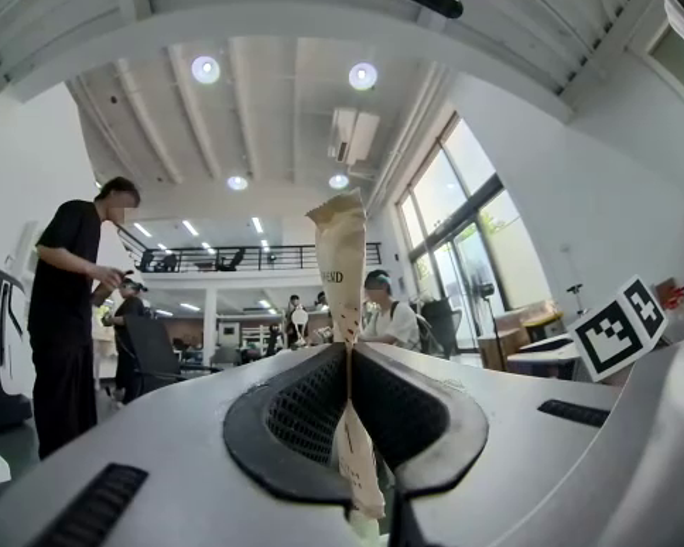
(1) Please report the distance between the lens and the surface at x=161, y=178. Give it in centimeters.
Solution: 503.1 cm or so.
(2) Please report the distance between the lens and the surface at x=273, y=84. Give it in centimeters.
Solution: 343.6 cm or so.
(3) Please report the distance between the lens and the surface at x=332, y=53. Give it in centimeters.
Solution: 284.2 cm or so.
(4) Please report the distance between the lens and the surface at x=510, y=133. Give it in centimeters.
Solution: 204.4 cm or so.
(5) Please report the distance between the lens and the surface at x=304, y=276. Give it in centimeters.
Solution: 581.5 cm or so.
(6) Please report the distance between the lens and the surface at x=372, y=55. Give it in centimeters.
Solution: 288.8 cm or so.
